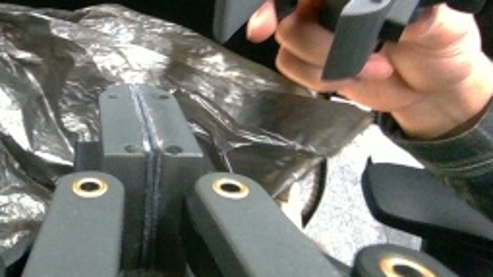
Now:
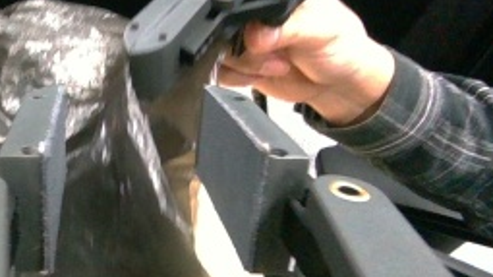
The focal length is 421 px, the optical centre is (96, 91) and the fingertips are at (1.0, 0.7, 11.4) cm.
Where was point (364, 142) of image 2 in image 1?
[448, 159]
